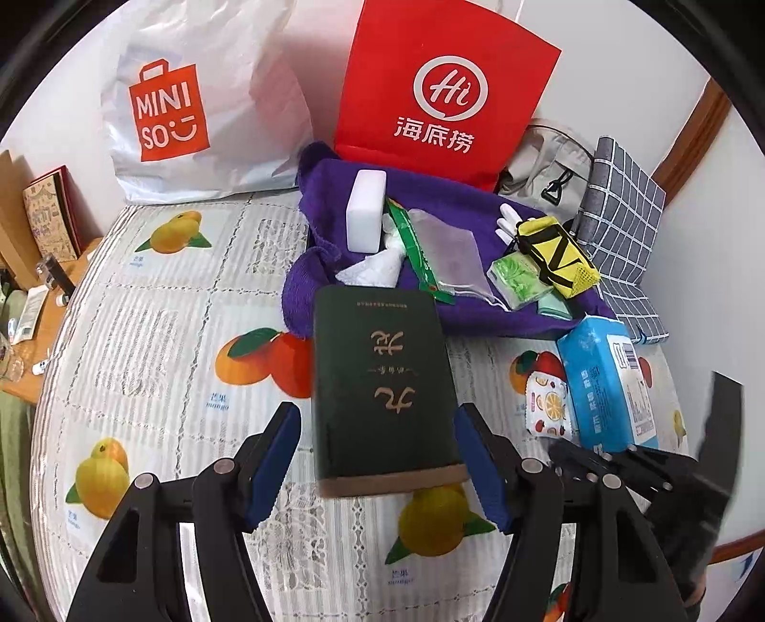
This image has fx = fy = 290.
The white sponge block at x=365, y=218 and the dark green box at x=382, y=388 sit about 15 cm from each other.
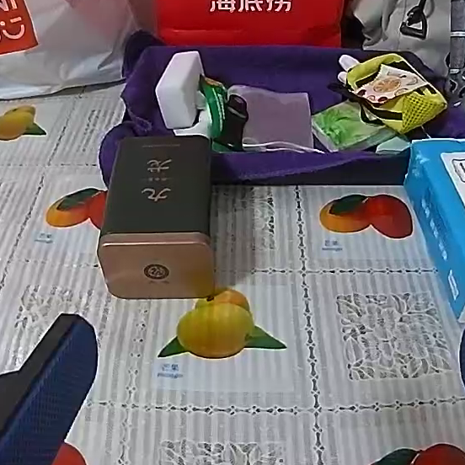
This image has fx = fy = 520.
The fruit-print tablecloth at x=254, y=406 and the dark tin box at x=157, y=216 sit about 15 cm from each other.
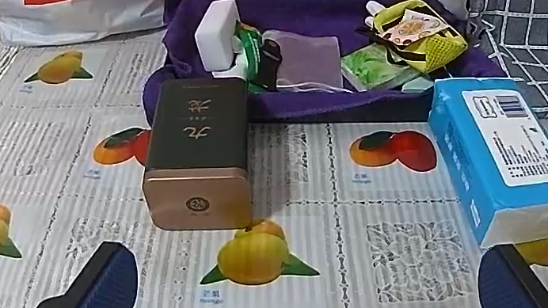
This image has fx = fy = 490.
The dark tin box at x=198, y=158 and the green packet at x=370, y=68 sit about 22 cm from each other.
